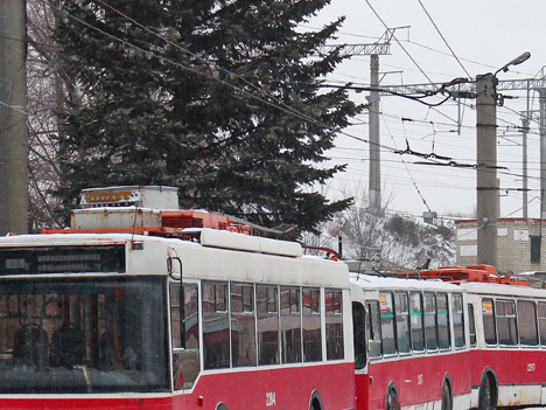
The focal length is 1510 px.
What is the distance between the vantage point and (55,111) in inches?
1183

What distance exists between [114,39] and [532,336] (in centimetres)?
1144

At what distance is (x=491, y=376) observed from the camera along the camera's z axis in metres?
30.4

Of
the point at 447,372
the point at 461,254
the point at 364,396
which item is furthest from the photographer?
the point at 461,254

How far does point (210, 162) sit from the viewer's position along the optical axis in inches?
1148

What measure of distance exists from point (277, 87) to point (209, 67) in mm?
1391

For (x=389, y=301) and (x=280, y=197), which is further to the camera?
(x=280, y=197)

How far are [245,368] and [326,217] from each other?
47.3ft

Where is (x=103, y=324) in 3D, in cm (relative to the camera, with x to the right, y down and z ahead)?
(-156, 109, 1389)

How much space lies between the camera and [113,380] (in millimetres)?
13771

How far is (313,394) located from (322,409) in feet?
1.49

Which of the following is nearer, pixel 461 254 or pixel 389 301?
pixel 389 301

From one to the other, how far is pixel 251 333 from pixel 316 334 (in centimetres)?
289

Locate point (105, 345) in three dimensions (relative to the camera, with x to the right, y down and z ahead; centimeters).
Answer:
(-153, 128, 1386)

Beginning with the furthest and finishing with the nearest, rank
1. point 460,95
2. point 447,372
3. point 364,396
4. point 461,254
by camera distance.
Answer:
1. point 461,254
2. point 460,95
3. point 447,372
4. point 364,396

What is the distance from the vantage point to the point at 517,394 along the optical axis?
105ft

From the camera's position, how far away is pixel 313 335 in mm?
19119

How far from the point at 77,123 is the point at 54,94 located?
31.2 feet

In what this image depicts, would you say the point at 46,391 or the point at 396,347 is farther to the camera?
the point at 396,347

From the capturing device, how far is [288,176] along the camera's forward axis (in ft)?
95.3

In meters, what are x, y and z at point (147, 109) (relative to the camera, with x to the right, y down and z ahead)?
(-2.30, -1.76, 27.66)

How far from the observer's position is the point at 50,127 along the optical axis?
37483 millimetres

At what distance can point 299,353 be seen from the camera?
725 inches
